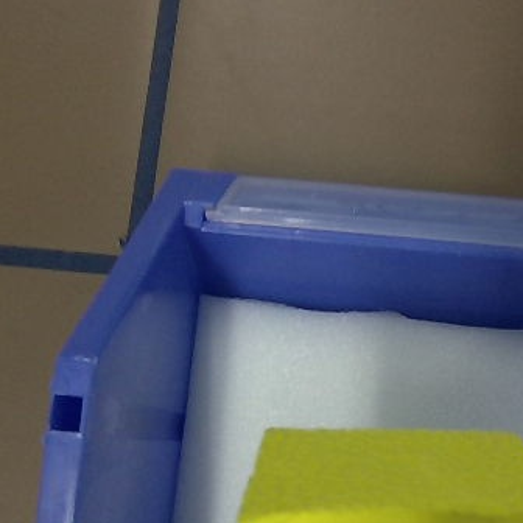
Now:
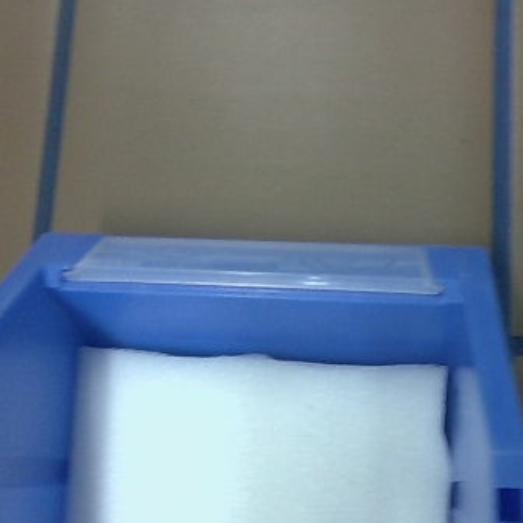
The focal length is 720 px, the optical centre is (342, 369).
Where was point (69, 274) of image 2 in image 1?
[210, 214]
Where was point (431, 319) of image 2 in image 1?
out of view
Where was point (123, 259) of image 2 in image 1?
[263, 202]
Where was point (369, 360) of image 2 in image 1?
[505, 323]
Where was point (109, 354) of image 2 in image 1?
[232, 304]
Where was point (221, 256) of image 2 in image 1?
[369, 204]
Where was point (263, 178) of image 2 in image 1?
[383, 127]
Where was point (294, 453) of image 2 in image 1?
[426, 416]
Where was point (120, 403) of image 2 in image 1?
[242, 357]
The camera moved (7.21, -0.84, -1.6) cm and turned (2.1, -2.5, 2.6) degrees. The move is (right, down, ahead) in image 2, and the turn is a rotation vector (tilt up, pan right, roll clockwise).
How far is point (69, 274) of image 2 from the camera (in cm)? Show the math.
In image 1: (210, 214)
Lens distortion: small
Corrected for the turn = (210, 214) rotated by (-2.1, 2.5, -2.6) degrees = (237, 248)
Disparity in x = 237 - 69 = 168 px
Pixels from centre = 237 - 342 = -105 px
Depth = (focal length × move right - pixels from centre × move ahead) / disparity = (720 × 7.21 - (-105) × (-1.6)) / 168 = (5191.2 - 168) / 168 = 5023.2 / 168 = 29.9 cm
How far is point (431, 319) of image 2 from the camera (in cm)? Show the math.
In image 1: out of view, so can't triangulate
Depth by eye ≈ 30.0 cm
